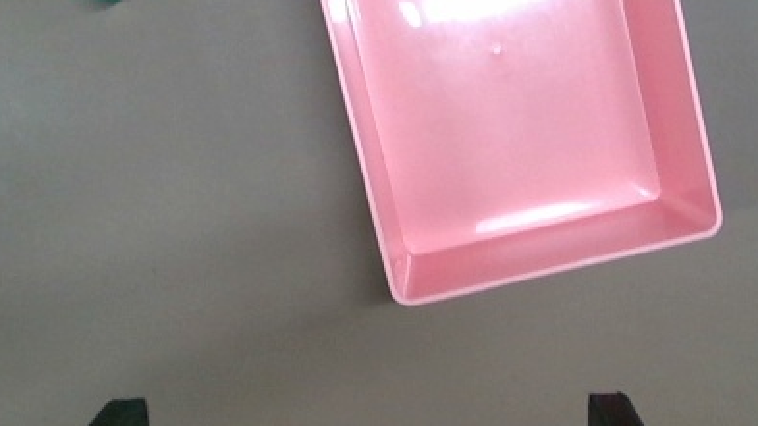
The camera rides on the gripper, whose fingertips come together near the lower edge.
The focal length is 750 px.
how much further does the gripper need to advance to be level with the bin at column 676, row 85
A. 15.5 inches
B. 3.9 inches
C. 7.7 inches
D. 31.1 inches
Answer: A. 15.5 inches
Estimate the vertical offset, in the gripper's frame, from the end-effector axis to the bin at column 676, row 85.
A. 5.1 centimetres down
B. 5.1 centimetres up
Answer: B. 5.1 centimetres up
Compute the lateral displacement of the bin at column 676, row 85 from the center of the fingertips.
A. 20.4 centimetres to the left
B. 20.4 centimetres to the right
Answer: B. 20.4 centimetres to the right
